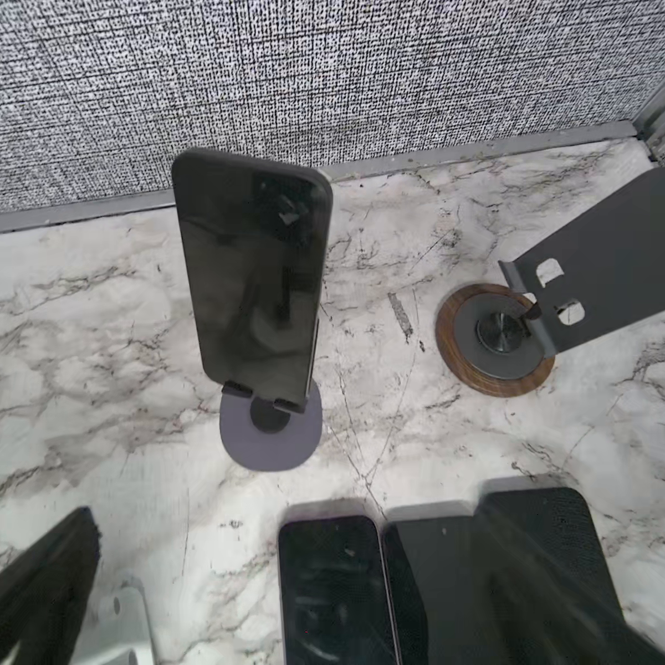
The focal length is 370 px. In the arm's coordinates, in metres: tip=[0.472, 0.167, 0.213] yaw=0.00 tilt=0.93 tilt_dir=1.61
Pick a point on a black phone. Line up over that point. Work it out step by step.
Black phone: at (252, 206)
Spot straight below the gripper: (290, 521)
Gap right in the image: about -0.010 m
Gap up in the image: about 0.112 m
Image right, in the arm's axes = (cos(yaw), sin(yaw)) = (cos(0.00), sin(0.00)) = (1.000, 0.000)
Image up, in the arm's axes = (-sin(yaw), cos(yaw)) = (0.000, 1.000)
Move = gap right * image right + gap up * image up = -0.010 * (1.000, 0.000) + 0.112 * (0.000, 1.000) = (-0.010, 0.112) m
Goal = tip + move = (0.472, 0.167) + (-0.010, 0.112) = (0.462, 0.279) m
Length of the move = sqrt((-0.010)^2 + 0.112^2) = 0.112 m
Lined up already (within 0.02 m)? 0.112 >= 0.02, so no
